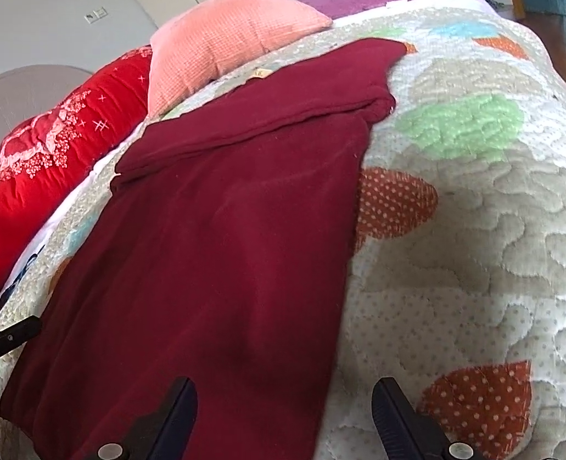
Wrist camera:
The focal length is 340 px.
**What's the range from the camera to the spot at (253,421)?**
approx. 0.125 meters

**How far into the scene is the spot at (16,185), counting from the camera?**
approx. 0.600 meters

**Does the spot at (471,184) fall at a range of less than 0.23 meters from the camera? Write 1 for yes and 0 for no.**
1

